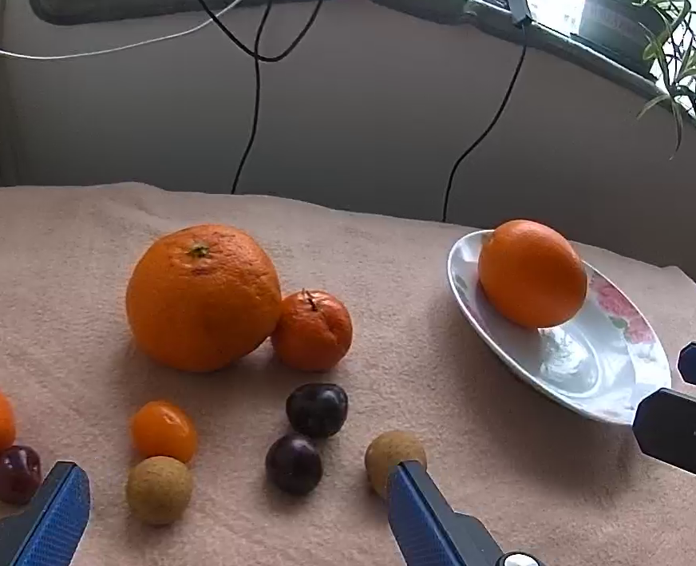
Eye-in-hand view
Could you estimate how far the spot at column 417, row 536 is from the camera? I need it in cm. 9.2cm
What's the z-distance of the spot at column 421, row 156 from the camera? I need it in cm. 52.5cm
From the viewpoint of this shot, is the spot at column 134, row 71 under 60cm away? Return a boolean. True
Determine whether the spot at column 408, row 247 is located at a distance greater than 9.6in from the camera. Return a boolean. True
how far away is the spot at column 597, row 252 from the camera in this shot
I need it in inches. 19.0in
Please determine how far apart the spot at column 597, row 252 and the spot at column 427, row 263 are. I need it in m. 0.248m
